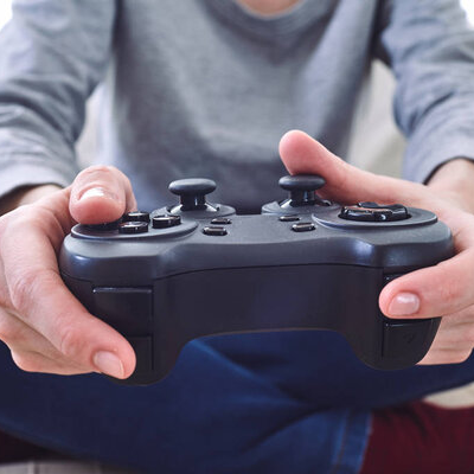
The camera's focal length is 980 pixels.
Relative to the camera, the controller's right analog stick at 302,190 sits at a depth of 42.0 cm.
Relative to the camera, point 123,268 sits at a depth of 35.8 cm.
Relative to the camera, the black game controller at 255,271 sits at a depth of 37.8 cm.
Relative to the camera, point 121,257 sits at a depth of 35.8 cm.
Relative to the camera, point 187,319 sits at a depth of 38.1 cm.
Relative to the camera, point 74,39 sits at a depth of 60.2 cm.
